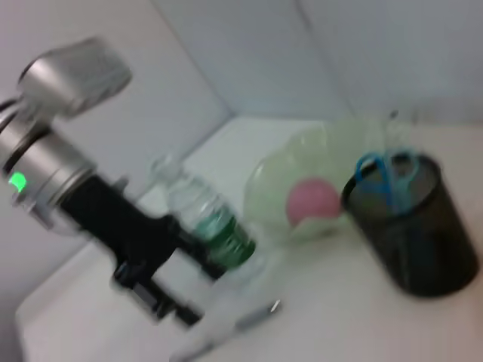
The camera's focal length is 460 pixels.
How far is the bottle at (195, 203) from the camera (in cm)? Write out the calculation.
True size ≈ 15.2 cm
Endpoints: (159, 158), (243, 262)
Apparent size = √((243 - 159)² + (262 - 158)²) = 134 px
Distance from the camera = focal length · true size / apparent size = 460 · 15.2 / 134 = 52.2 cm
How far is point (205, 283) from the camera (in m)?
0.58
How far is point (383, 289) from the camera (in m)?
0.43
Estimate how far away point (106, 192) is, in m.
0.41
